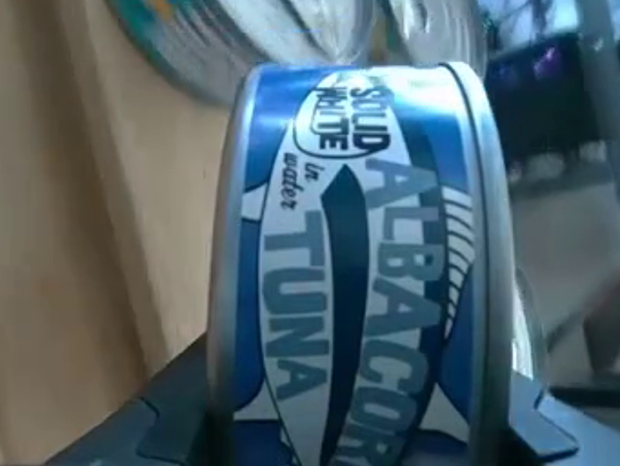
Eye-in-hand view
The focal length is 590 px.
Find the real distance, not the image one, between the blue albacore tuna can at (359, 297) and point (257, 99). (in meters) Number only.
0.03
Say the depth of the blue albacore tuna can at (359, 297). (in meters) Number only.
0.07
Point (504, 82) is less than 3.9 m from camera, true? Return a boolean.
true
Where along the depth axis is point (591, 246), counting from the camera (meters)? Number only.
3.39
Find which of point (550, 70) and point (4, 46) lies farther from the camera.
point (550, 70)
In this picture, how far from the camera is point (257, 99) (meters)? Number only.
0.08
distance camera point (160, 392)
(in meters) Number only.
0.07
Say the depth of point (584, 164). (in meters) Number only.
2.93
